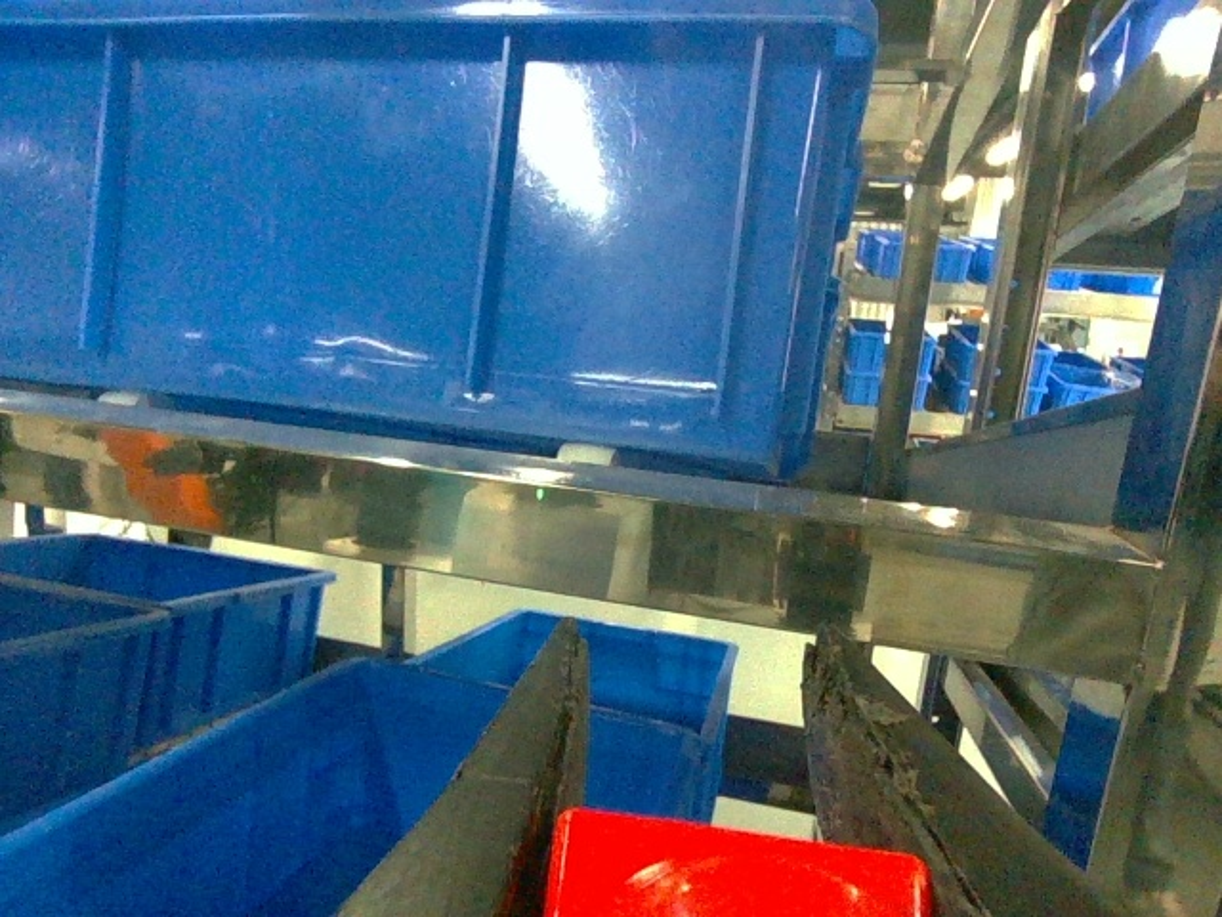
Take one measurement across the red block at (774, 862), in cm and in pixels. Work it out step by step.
Actual span ≈ 3.6 cm
Endpoints: (550, 862), (923, 862)
Apparent span = 923 - 550 = 373 px
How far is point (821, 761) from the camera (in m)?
0.088
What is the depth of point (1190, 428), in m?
0.226
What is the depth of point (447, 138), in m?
0.314
